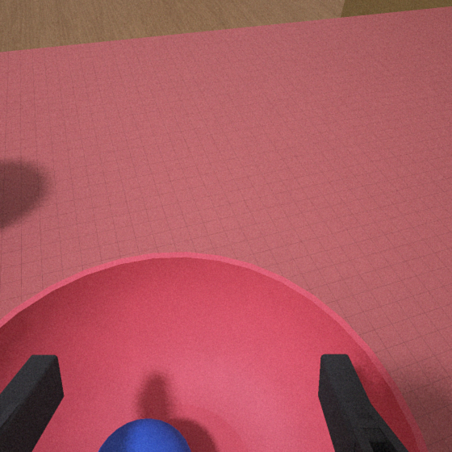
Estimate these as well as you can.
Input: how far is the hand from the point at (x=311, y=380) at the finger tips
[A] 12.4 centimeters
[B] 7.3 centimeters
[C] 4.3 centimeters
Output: [B]
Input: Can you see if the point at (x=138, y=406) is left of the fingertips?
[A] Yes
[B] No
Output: [A]
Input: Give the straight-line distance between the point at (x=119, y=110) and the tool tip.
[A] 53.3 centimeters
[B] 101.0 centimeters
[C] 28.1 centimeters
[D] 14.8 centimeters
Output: [C]
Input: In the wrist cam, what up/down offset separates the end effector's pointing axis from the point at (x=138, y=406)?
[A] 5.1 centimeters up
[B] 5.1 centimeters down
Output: [B]
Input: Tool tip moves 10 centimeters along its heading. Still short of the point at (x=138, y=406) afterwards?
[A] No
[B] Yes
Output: [A]
